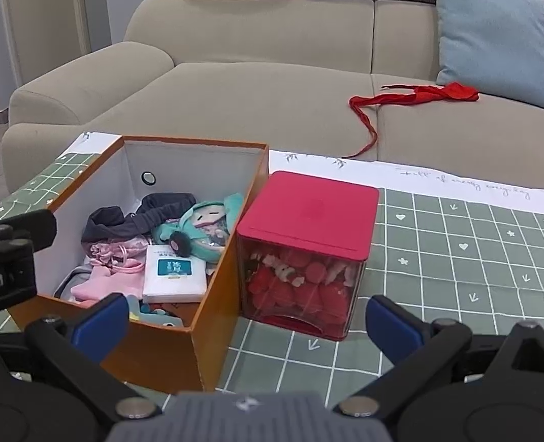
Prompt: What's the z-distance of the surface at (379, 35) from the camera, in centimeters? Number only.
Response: 118.0

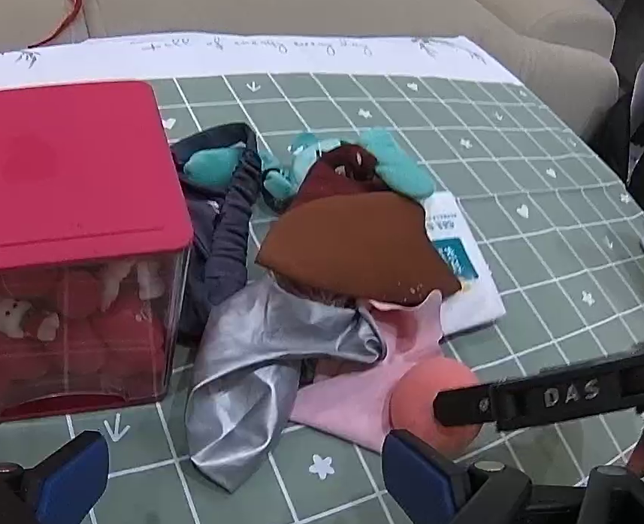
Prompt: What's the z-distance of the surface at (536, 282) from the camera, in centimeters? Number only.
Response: 43.0

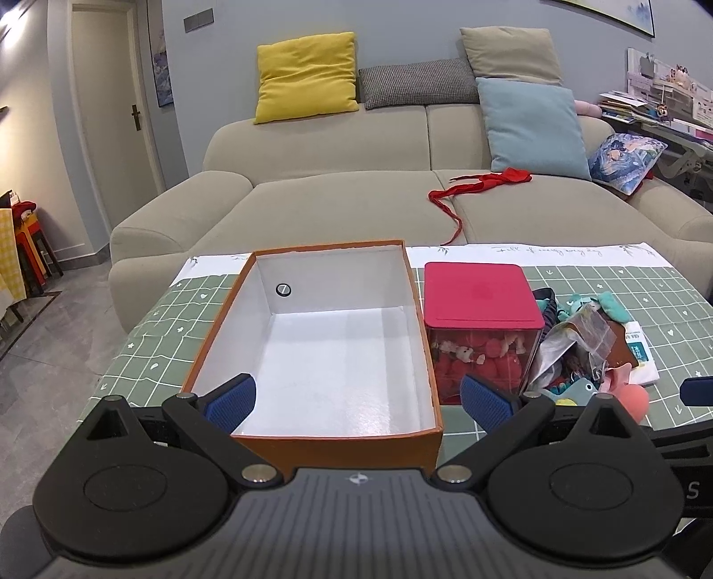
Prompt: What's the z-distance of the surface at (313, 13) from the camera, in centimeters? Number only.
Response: 107.5

